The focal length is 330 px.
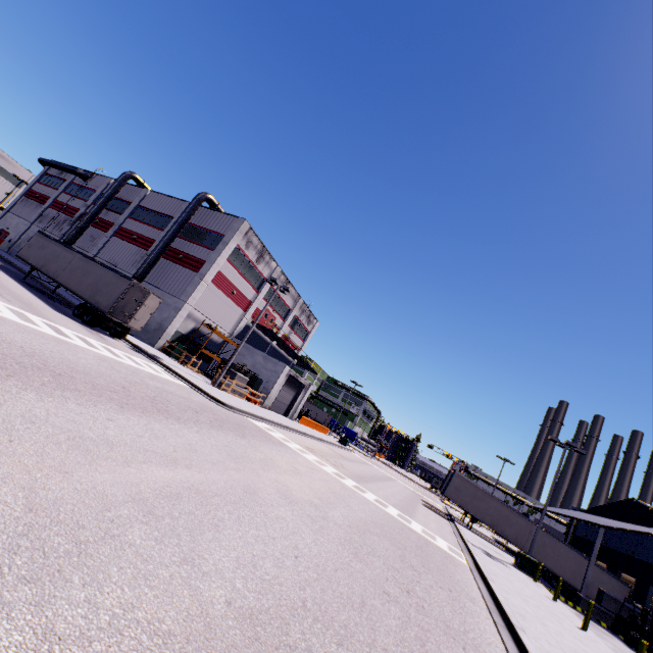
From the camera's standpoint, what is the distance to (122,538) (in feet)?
13.5

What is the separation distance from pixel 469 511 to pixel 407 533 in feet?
73.7

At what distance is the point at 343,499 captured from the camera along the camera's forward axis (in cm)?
1379

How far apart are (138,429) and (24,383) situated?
2.51 metres

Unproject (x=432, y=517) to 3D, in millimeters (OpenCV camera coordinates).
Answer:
(8374, 15170, 25891)

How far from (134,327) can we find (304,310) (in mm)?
28339

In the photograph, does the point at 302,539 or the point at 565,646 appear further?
the point at 565,646

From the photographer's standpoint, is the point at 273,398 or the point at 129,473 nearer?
the point at 129,473

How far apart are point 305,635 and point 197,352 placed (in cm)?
3245

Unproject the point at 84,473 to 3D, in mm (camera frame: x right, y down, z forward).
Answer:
(-3708, 2256, 4996)

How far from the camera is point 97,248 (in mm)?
37250

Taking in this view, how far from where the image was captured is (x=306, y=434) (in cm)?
3319

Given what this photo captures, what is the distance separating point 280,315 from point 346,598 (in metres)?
39.2

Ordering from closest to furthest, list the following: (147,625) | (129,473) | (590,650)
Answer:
1. (147,625)
2. (129,473)
3. (590,650)

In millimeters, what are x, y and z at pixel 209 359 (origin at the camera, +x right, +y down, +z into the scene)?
(-12837, 3644, 35875)

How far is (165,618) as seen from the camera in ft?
11.0

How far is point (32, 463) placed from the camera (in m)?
4.54

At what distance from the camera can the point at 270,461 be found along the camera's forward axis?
13.0 metres

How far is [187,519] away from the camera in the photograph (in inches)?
212

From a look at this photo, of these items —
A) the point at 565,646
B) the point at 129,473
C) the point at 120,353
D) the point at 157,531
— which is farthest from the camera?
the point at 120,353

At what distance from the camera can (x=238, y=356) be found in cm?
3581

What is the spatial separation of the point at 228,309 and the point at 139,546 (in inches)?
1278

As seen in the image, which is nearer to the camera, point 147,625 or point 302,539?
point 147,625
